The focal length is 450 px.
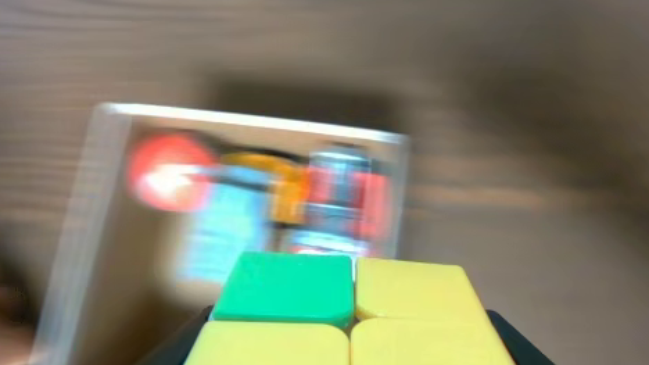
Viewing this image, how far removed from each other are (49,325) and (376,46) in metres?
0.36

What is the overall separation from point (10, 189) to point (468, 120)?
0.41 meters

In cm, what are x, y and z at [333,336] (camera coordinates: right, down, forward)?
(0.2, 2.5, 7.2)

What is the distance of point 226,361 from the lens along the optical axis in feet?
0.22

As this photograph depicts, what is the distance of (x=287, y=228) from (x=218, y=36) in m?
0.21

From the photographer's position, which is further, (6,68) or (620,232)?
(6,68)

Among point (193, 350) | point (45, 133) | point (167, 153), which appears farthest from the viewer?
point (45, 133)

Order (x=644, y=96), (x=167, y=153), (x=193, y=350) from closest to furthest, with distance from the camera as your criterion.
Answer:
(x=193, y=350) < (x=167, y=153) < (x=644, y=96)

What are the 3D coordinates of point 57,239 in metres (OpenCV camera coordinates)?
(-0.231, 0.049, 0.402)

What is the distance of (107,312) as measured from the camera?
12.60 inches

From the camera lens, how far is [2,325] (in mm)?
365

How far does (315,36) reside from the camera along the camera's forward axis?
39.7cm

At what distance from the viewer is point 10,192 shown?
0.42 metres

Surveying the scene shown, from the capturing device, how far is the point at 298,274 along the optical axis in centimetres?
8.9

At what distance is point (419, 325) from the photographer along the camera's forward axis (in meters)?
0.07

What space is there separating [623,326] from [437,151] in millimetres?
183

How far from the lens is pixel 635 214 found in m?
0.32

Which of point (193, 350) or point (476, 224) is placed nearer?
point (193, 350)

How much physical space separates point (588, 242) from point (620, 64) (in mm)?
146

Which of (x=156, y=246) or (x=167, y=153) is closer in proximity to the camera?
(x=167, y=153)

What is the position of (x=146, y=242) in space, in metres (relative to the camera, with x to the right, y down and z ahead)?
(-0.139, 0.047, 0.362)

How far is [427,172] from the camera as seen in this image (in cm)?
35.5

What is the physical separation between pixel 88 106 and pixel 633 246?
0.47 meters
